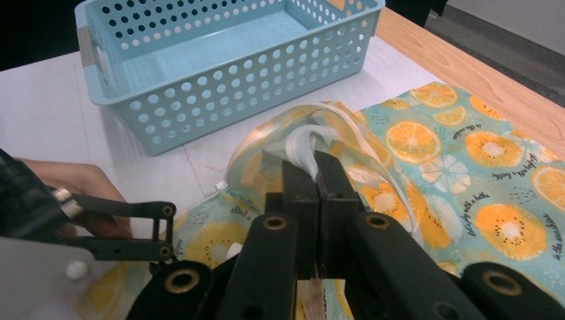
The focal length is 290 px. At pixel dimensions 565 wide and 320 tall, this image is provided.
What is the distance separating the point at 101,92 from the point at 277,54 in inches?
6.08

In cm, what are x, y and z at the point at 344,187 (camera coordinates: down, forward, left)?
(0.8, 8.3, -1.8)

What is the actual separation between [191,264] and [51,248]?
10.9cm

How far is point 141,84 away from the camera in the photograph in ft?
1.208

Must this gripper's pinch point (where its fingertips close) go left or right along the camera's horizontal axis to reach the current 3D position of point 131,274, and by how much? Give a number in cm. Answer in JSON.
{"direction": "left", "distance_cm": 11.7}

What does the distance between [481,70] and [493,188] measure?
214 millimetres

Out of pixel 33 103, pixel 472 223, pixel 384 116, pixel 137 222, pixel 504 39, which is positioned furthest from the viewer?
pixel 504 39

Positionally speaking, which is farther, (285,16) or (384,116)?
(285,16)

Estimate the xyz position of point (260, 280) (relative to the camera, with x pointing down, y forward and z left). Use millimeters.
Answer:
(22, 53, 4)

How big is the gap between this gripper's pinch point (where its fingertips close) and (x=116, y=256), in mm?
106

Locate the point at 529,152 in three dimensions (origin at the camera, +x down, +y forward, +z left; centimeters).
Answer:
(-0.6, 25.5, -22.0)

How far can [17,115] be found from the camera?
348 millimetres

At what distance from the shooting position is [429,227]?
0.749ft

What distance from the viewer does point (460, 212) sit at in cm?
23.6

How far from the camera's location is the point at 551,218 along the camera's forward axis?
22.0 cm

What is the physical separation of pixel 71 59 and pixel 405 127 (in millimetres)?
462

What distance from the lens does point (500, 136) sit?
272 millimetres

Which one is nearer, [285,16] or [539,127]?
[539,127]

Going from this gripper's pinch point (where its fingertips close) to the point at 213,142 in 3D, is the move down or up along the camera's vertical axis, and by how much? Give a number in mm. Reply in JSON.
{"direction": "up", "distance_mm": 25}

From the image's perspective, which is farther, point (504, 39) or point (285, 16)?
point (504, 39)

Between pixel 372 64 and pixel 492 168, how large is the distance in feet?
0.607

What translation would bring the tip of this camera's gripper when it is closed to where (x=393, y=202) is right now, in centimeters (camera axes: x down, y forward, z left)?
(2.9, 13.0, -8.5)

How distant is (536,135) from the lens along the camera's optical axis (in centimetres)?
30.8

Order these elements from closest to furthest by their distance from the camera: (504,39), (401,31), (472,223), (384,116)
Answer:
(472,223)
(384,116)
(401,31)
(504,39)

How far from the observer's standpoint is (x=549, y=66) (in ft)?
4.208

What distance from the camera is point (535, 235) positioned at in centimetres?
22.0

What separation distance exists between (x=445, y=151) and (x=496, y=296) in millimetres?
252
